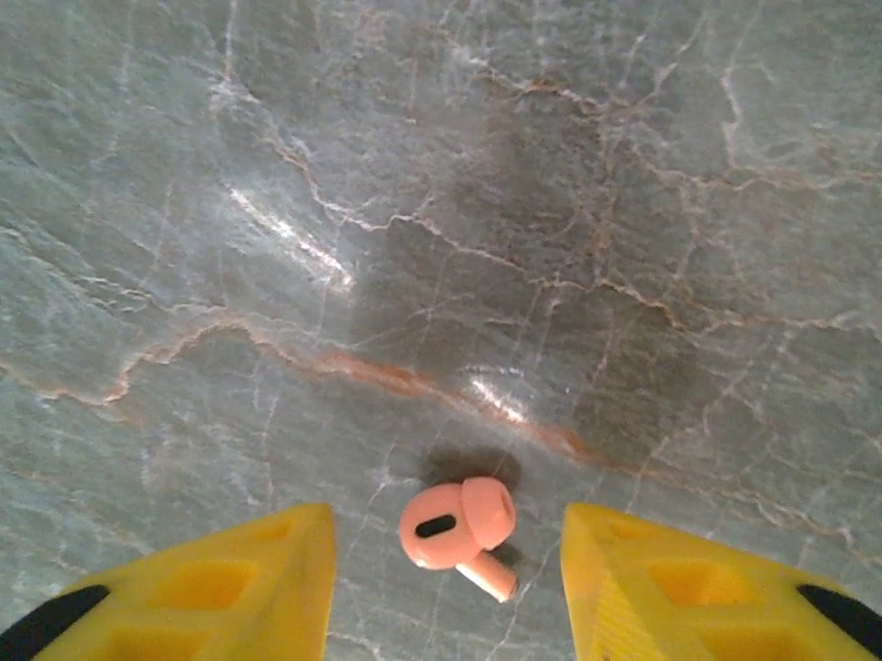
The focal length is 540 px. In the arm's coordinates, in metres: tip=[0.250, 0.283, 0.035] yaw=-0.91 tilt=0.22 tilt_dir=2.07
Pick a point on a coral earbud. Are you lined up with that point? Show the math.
Coral earbud: pixel (454, 533)
Going straight down, the gripper lands at: (462, 481)
Offset right in the image ≈ -0.001 m
Offset up in the image ≈ -0.009 m
Image right, in the arm's axes = (cos(yaw), sin(yaw)) = (cos(-0.91), sin(-0.91)) = (0.614, -0.790)
Image up, in the arm's axes = (-sin(yaw), cos(yaw)) = (0.790, 0.614)
Move = offset right × image right + offset up × image up = -0.001 × (0.614, -0.790) + (-0.009) × (0.790, 0.614) = (-0.008, -0.005) m
Goal = tip + move = (0.250, 0.283) + (-0.008, -0.005) = (0.242, 0.278) m
Distance to move = √((-0.008)² + (-0.005)²) = 0.009 m
Lined up (within 0.02 m)? 0.009 < 0.02, so yes
